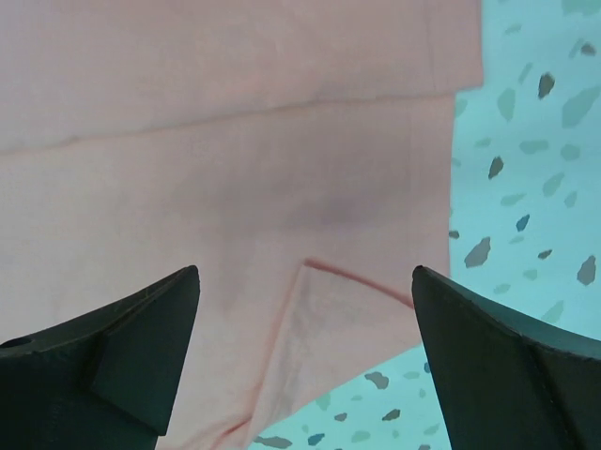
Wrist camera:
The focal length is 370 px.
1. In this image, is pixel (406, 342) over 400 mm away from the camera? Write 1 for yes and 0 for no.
0
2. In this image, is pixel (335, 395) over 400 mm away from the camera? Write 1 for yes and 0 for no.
0
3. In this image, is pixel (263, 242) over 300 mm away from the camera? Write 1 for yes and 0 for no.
0
